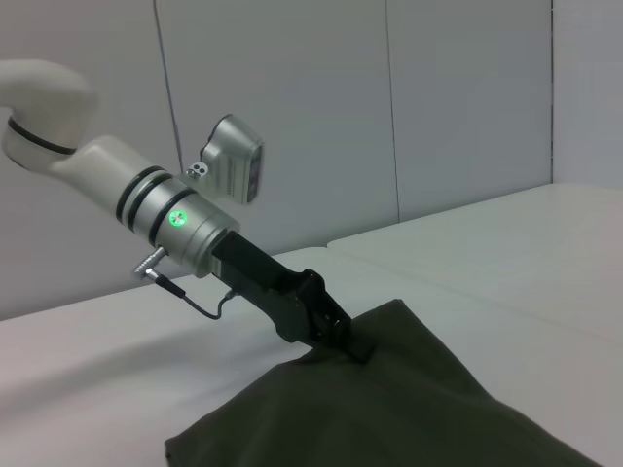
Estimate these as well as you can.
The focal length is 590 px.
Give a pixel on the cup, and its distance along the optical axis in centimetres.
not in this picture
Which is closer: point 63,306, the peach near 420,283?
not found
In the actual world, point 344,183 is how far from the pale wall near 467,96? Give it in centimetres. Just the number.
31.0
